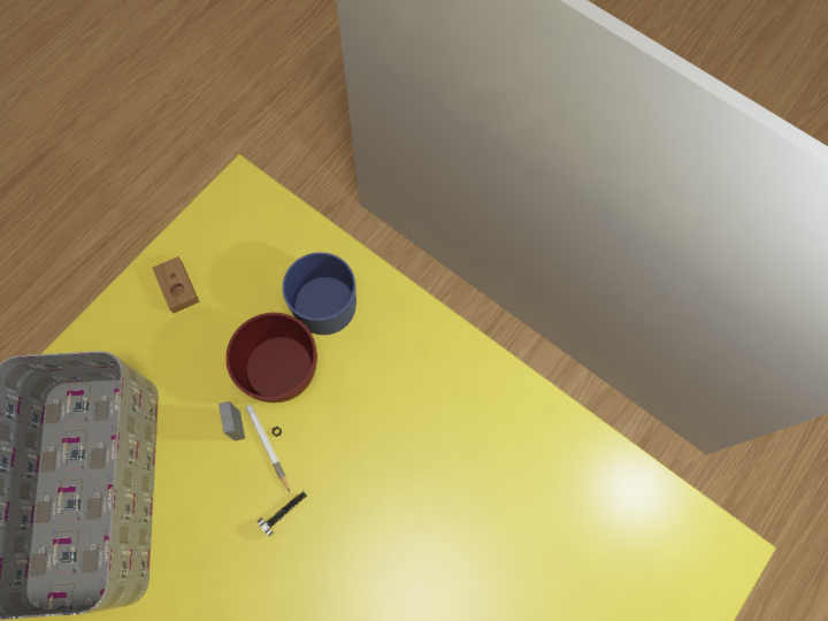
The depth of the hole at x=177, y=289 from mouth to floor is 0.5 inches.
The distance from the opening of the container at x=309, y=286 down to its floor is 3.2 inches.
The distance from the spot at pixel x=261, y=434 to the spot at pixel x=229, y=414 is 2.9 inches.
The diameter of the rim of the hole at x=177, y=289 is 0.8 inches.
